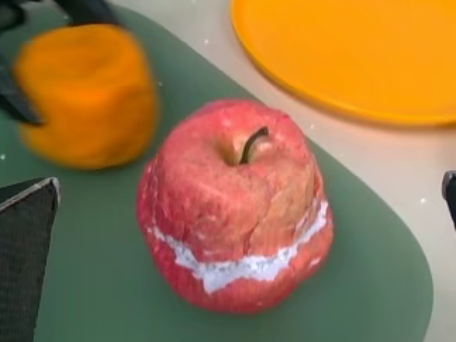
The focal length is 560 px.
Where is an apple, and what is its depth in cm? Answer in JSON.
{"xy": [234, 217], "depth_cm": 18.7}
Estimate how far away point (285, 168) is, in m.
0.198
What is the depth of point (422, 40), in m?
0.373
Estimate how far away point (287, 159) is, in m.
0.201
